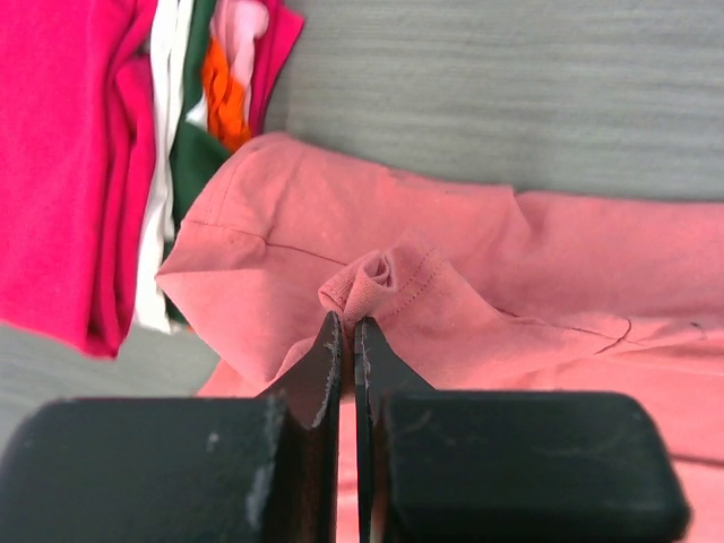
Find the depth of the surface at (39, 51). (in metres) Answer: 0.225 metres
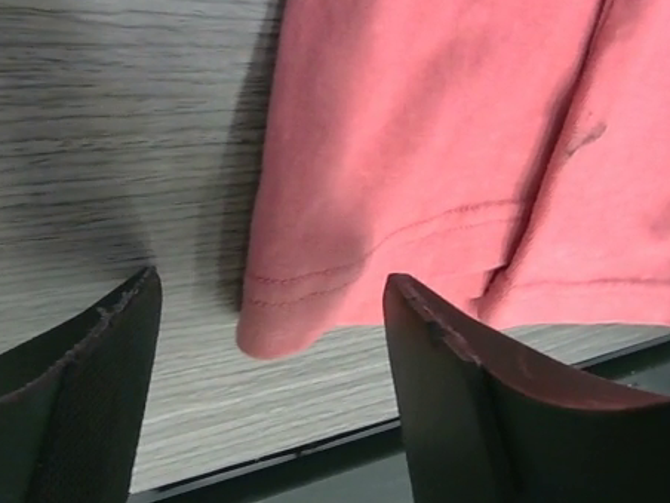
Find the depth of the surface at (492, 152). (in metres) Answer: 0.185 metres
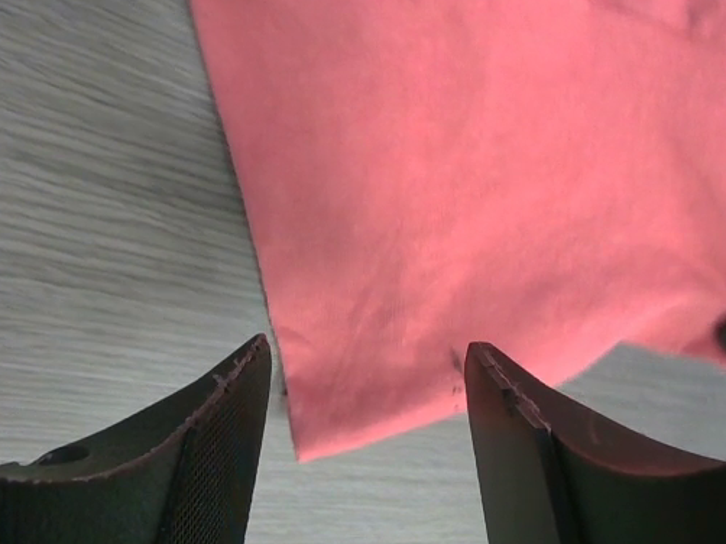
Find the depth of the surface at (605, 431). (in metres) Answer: 0.084 metres
